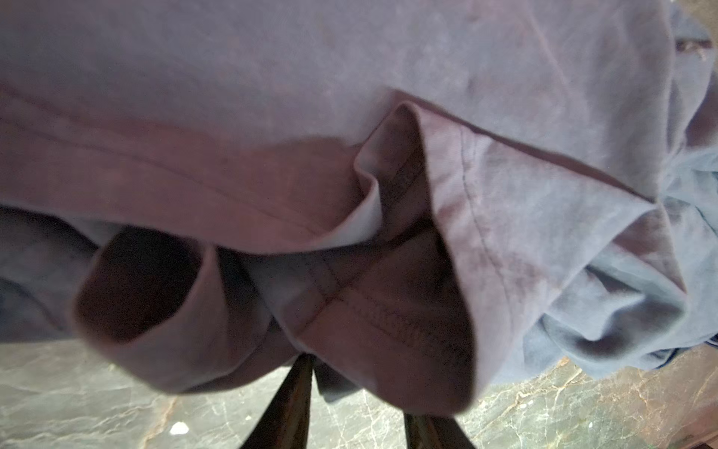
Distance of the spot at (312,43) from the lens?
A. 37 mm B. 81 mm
B. 81 mm
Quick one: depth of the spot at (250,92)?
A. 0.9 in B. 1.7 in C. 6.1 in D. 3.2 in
D. 3.2 in
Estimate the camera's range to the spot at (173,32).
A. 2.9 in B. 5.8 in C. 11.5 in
A. 2.9 in
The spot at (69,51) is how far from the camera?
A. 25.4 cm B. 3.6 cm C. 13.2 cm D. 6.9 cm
D. 6.9 cm
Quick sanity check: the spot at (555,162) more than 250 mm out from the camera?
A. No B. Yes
A. No
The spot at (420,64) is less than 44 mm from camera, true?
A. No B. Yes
A. No
